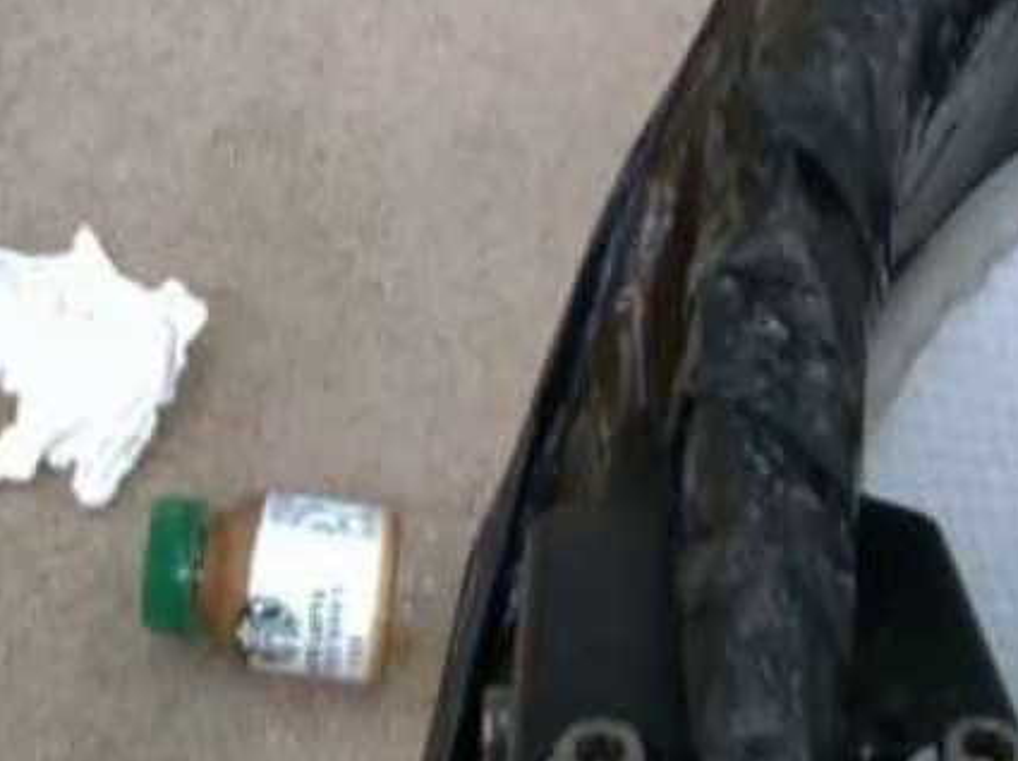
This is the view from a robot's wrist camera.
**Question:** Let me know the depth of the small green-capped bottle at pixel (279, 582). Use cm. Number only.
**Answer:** 43.0

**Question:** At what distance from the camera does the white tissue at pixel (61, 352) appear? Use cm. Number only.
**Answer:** 47.7

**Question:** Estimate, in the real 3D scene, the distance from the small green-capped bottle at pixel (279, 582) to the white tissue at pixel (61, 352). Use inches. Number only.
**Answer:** 5.2

